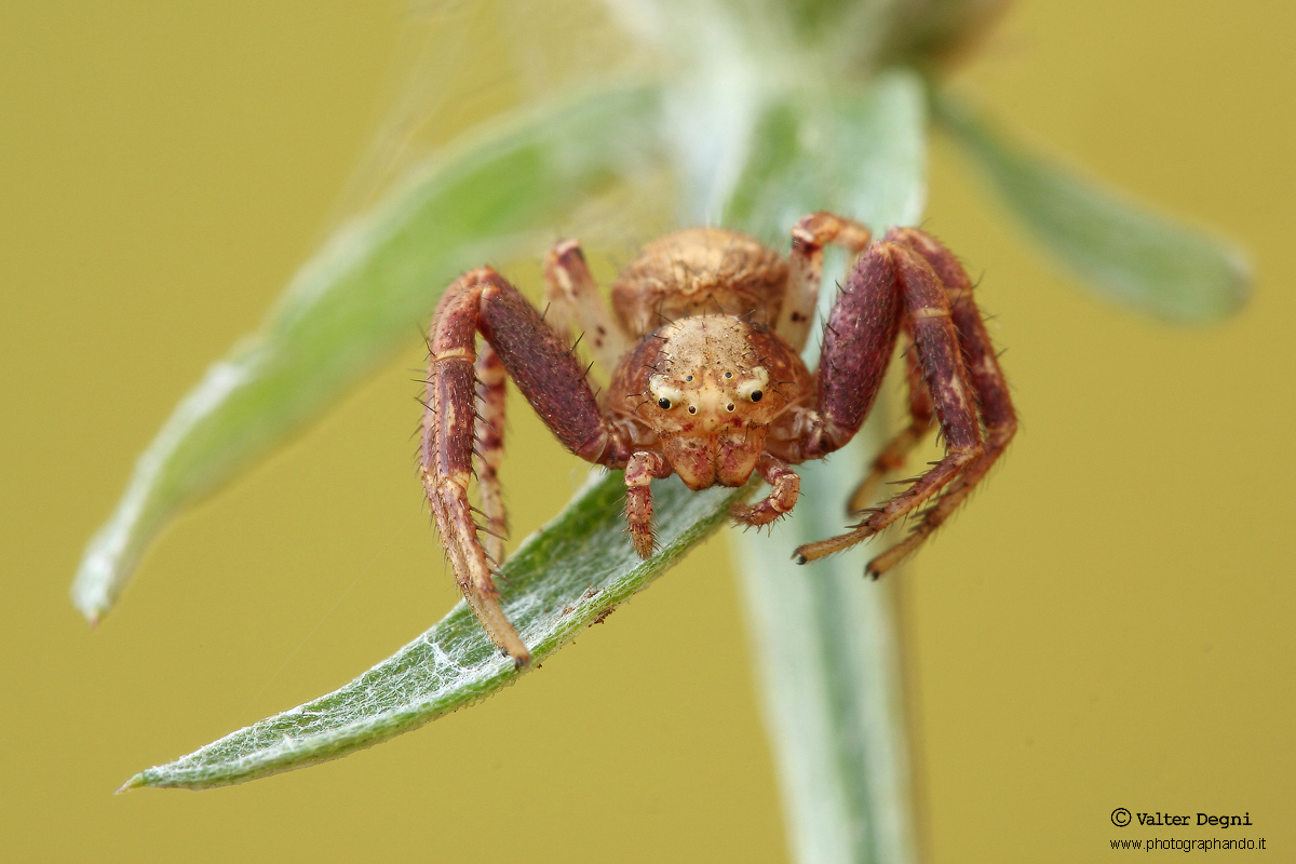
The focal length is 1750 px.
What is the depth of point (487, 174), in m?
0.056
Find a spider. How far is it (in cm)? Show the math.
Location: (711, 383)
Edge pixels: (426, 415), (990, 352)
Size in pixels = sqrt((990 - 426)^2 + (415 - 352)^2) = 568 px
Physical size: about 1.5 cm
Distance = focal length * physical size / size in pixels = 1750 * 1.5 / 568 = 4.6 cm
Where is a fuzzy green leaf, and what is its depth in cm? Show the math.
Location: (459, 644)
Edge pixels: (122, 790), (744, 494)
Size in pixels = sqrt((744 - 122)^2 + (790 - 494)^2) = 689 px
Physical size: about 1.6 cm
Distance = focal length * physical size / size in pixels = 1750 * 1.6 / 689 = 4.1 cm
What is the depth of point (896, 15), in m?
0.057
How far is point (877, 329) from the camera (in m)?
0.046
